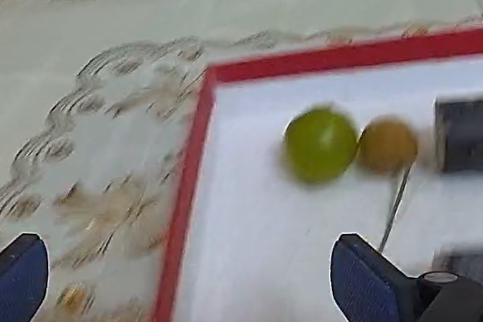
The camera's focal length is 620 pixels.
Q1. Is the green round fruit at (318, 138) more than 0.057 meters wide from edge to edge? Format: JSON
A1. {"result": false}

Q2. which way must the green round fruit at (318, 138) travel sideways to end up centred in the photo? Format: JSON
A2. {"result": "left"}

